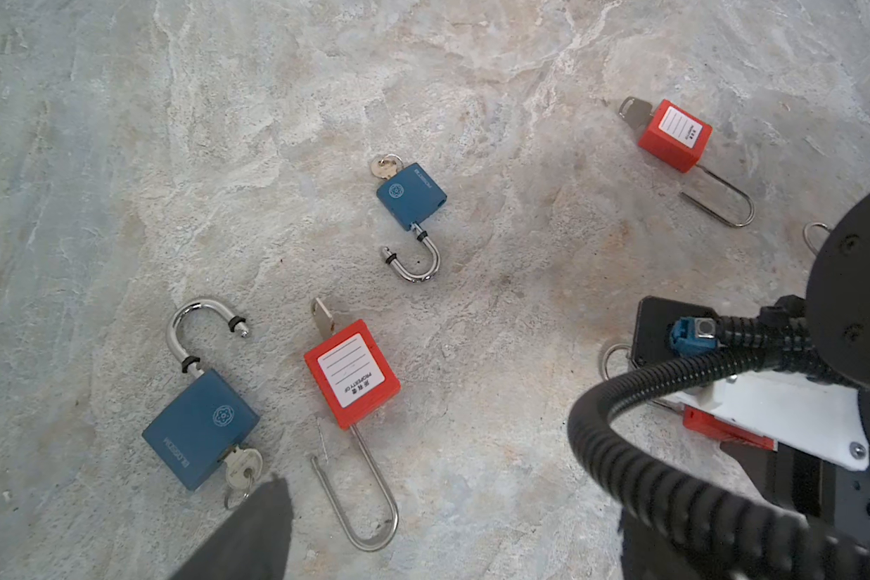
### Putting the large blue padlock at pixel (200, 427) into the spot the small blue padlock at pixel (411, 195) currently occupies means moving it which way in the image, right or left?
right

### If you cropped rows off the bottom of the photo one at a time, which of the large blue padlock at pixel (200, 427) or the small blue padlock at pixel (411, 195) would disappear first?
the large blue padlock

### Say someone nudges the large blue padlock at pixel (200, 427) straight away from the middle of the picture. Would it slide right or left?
left

